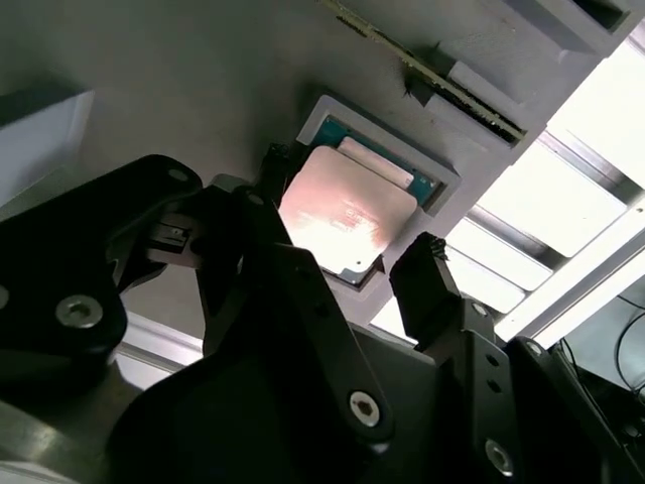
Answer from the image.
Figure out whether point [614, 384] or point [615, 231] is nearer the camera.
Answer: Point [615, 231] is closest.
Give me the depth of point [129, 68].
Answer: Estimated at 5 inches.
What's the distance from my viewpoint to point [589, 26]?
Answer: I'd say 4 inches.
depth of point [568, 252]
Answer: About 7 inches.
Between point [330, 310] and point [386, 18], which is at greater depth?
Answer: Point [386, 18] is more distant.
